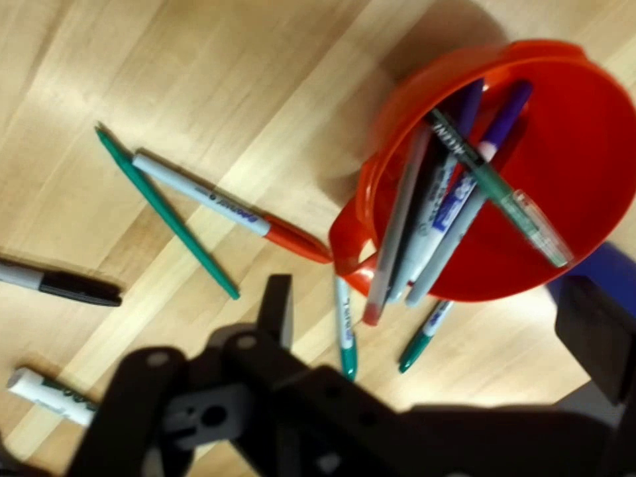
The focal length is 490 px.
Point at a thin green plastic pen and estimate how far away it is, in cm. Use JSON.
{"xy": [120, 154], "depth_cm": 27.9}
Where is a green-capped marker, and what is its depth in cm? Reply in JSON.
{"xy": [429, 328], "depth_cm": 40.1}
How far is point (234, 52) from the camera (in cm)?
25.9
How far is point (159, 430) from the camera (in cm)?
8.8
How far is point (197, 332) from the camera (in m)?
0.378
